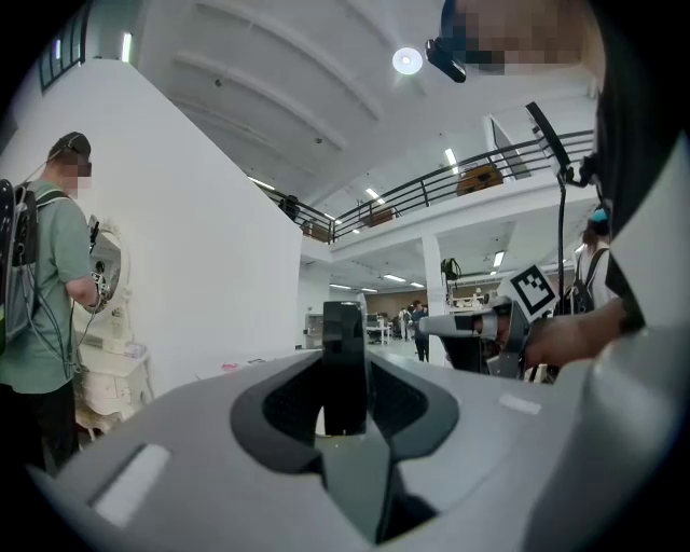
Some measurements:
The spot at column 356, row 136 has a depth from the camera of 4.17 m.
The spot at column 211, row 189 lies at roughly 1.11 m from the camera.
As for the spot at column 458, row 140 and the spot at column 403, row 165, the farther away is the spot at column 403, row 165.
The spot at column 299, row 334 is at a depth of 4.58 m.
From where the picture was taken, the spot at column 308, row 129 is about 3.88 m away.
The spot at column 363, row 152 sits 4.18 m from the camera.
